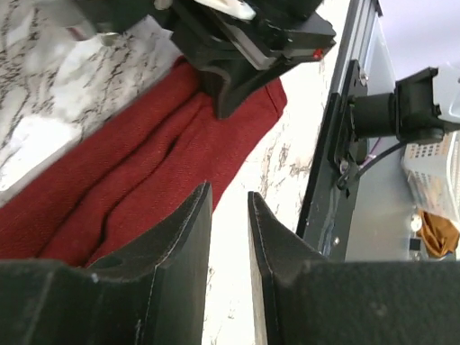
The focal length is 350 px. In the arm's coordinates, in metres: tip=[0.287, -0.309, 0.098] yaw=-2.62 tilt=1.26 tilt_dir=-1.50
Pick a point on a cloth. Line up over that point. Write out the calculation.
Cloth: pixel (130, 175)
Where the gripper would land: (124, 201)
Gap right in the image ~ 0.003 m
Gap up in the image ~ 0.015 m
Image right, in the arm's axes = (cos(yaw), sin(yaw)) = (cos(-2.62), sin(-2.62)) = (-0.867, -0.498)
Image up, in the arm's axes = (-sin(yaw), cos(yaw)) = (0.498, -0.867)
Move = gap right * image right + gap up * image up = 0.003 * (-0.867, -0.498) + 0.015 * (0.498, -0.867) = (0.005, -0.014) m
Target = tip + move = (0.287, -0.309) + (0.005, -0.014) = (0.292, -0.323) m
Distance to move = sqrt(0.005**2 + (-0.014)**2) = 0.015 m
Lined up before moving (within 0.02 m)? 0.015 < 0.02, so yes
